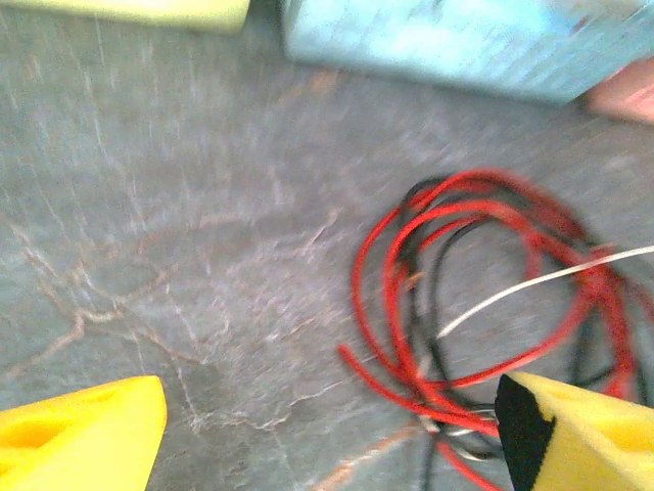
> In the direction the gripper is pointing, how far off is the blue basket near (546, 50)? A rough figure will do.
~6 inches.
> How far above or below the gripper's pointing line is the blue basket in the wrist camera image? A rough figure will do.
3 inches up.
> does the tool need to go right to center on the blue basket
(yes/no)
Yes.
